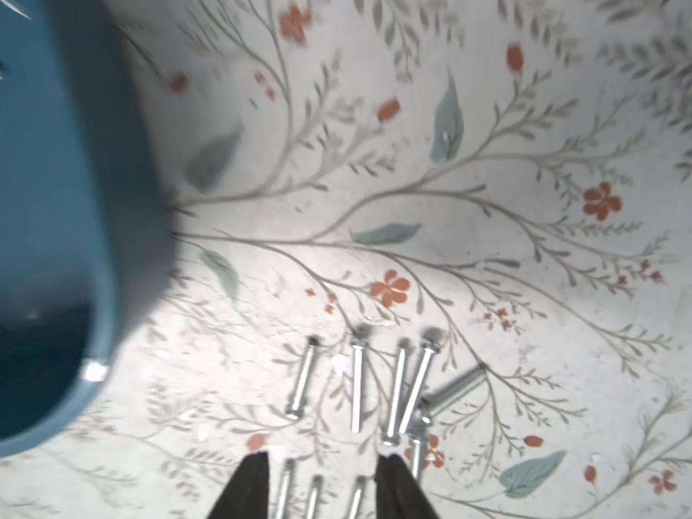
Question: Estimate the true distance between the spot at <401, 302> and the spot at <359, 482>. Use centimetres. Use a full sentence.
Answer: The spot at <359, 482> lies at a distance from the spot at <401, 302> of about 8.7 cm.

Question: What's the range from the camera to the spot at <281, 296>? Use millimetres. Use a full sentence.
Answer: The distance from the camera to the spot at <281, 296> is 164 mm.

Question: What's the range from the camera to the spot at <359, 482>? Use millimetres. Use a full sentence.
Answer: The spot at <359, 482> lies at roughly 180 mm from the camera.

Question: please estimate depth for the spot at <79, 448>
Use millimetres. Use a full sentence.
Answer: Along the camera's viewing axis, the spot at <79, 448> is 177 mm out.

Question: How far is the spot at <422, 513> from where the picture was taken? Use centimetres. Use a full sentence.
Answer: The spot at <422, 513> appears at a camera distance of 7.2 cm.

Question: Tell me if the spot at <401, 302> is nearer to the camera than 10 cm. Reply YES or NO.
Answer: NO.

